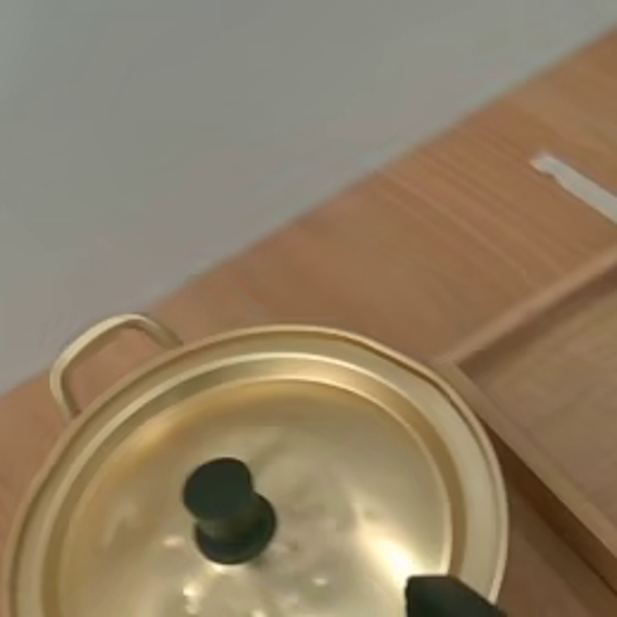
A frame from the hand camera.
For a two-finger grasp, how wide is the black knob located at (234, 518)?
0.8 in
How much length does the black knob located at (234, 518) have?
1.2 in
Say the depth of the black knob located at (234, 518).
10.9 in
